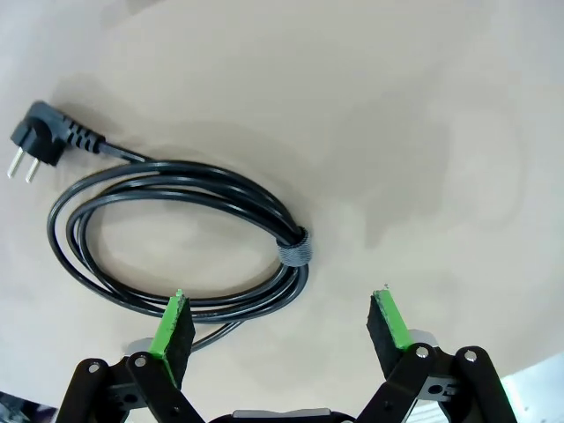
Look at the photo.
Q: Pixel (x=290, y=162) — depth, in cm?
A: About 16.2cm.
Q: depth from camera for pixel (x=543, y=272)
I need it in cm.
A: 18.3cm from the camera.
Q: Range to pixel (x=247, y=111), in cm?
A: Its depth is about 15.3cm.
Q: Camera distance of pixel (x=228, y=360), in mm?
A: Roughly 223mm.
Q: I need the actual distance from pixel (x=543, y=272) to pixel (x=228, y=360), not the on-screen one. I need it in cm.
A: Roughly 25.2cm in a straight line.
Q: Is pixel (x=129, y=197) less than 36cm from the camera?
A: yes
